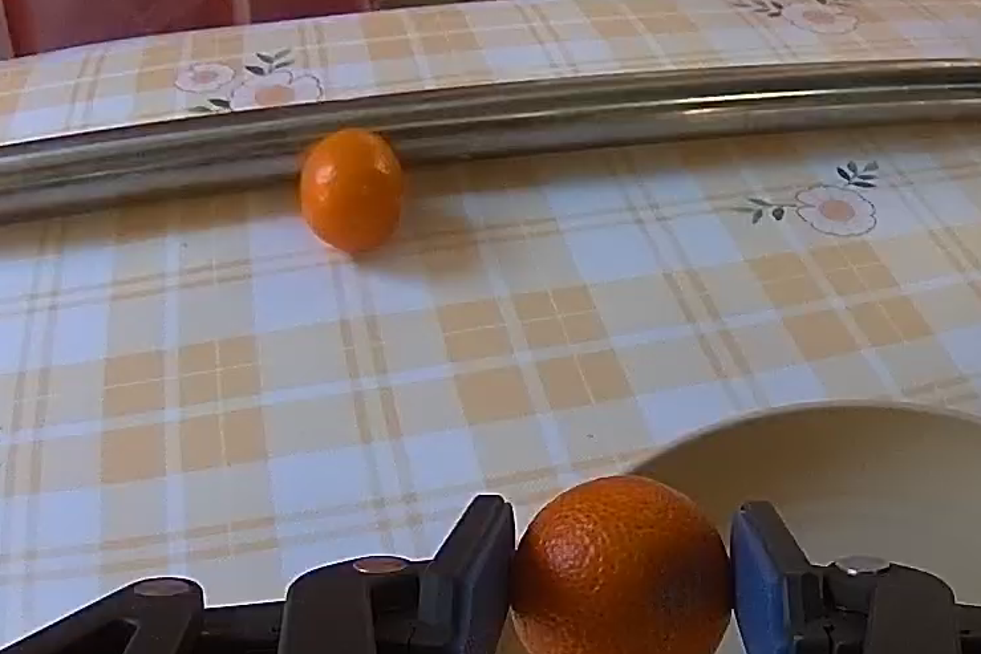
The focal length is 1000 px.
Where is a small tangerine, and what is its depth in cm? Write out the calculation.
Pixel: (353, 208)
Edge pixels: (351, 129), (351, 256)
Size in pixels = 256 − 129 = 127 px
Real size ≈ 4.1 cm
Distance = focal length × real size ÷ size in pixels = 1000 × 4.1 ÷ 127 = 32.3 cm
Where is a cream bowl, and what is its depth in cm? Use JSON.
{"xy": [844, 437], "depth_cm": 25.0}
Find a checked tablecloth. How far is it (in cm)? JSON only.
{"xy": [101, 395], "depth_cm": 26.5}
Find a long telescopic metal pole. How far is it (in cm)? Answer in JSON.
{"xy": [635, 133], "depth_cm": 36.8}
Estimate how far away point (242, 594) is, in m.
0.225
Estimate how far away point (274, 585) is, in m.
0.228
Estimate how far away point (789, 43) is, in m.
0.461
